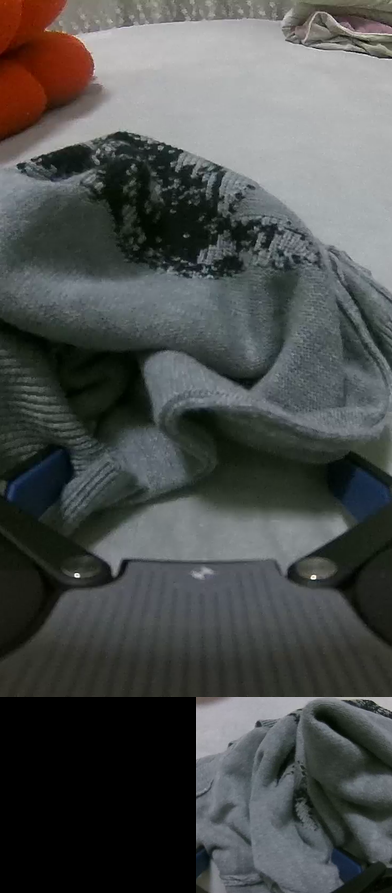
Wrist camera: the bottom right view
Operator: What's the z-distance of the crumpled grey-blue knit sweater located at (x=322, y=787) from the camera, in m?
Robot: I'd say 0.13 m.
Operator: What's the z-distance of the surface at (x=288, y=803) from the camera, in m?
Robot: I'd say 0.13 m.
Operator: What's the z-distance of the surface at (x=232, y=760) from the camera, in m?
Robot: I'd say 0.15 m.
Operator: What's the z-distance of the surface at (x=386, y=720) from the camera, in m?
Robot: I'd say 0.13 m.
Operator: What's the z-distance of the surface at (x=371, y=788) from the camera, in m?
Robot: I'd say 0.11 m.
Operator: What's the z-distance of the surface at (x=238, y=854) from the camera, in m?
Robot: I'd say 0.12 m.
